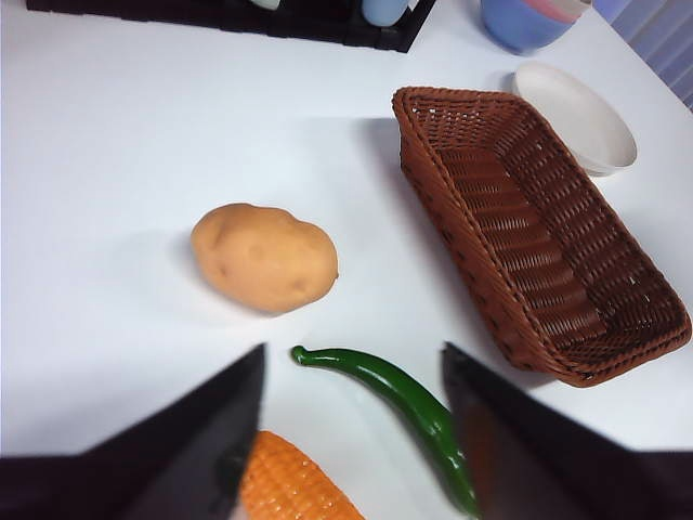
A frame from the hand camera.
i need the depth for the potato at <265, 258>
~28.5 cm
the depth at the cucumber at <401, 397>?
~31.5 cm
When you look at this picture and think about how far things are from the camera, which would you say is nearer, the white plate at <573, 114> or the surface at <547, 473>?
The surface at <547, 473>
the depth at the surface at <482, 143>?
~51.7 cm
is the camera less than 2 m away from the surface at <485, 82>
Yes
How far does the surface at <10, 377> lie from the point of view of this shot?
~26.3 cm
